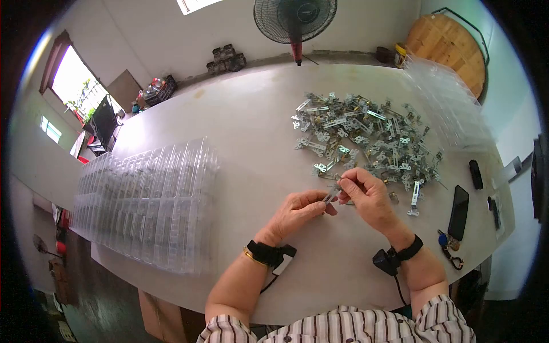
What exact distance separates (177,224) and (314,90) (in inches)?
24.00

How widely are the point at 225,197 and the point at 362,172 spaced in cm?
35.6

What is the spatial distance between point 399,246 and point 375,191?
0.13 m

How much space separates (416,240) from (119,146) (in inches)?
51.11

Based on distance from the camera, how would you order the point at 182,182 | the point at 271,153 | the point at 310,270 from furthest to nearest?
the point at 271,153
the point at 182,182
the point at 310,270

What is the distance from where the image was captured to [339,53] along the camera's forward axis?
1851 millimetres

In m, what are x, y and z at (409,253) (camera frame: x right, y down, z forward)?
(0.259, 0.148, 0.250)

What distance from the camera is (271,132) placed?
1.710ft

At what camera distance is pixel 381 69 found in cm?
59.8

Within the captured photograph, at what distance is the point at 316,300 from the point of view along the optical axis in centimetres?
31.1

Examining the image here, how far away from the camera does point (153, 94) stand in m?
2.06

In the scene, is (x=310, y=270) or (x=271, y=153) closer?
(x=310, y=270)

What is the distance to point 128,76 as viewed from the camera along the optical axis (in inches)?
80.55

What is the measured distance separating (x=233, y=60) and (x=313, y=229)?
2.46m

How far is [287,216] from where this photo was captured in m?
0.32

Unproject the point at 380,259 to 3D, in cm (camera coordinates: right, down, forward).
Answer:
(20.3, 16.0, 27.7)

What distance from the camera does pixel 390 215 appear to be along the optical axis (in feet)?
0.82

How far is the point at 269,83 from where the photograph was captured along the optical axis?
62.7 cm

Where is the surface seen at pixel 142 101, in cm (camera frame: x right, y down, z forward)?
(-227.2, -129.4, 211.1)

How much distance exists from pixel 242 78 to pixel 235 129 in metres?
0.30

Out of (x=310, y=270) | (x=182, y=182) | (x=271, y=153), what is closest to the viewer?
(x=310, y=270)

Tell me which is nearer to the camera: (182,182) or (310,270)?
(310,270)

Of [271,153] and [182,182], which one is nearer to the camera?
[182,182]
